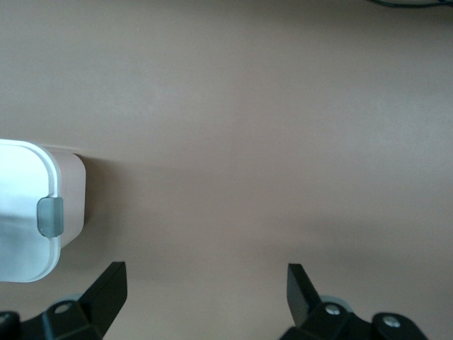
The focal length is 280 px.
**Question:** how far is the box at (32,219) off the gripper centerline, left or right?
Options: 30.8 cm to the right | 30.8 cm to the left
**Answer:** 30.8 cm to the left

**Question:** Report the distance the box lies ahead of the fingertips along the gripper's heading.
Options: 40.9 cm | 59.8 cm | 28.0 cm | 87.3 cm
**Answer:** 28.0 cm

**Question:** To grab the grey clip, do I steer left or right?
Options: right | left
**Answer:** left

**Question:** What's the range from the camera to the grey clip?
Options: 116.0 cm | 27.1 cm | 44.0 cm | 71.4 cm
**Answer:** 44.0 cm

